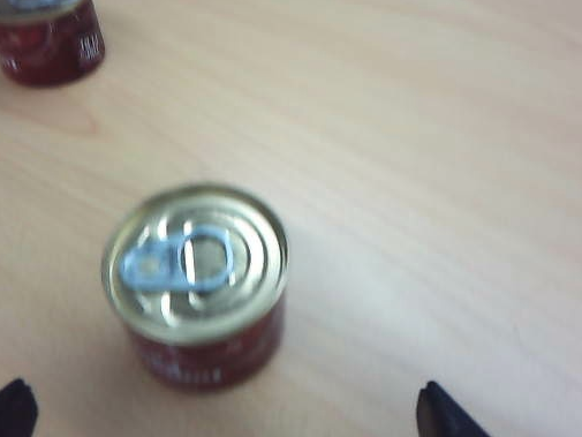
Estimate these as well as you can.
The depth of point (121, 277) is 148 mm.
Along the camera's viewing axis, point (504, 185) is 229 mm out.
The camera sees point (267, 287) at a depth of 149 mm.
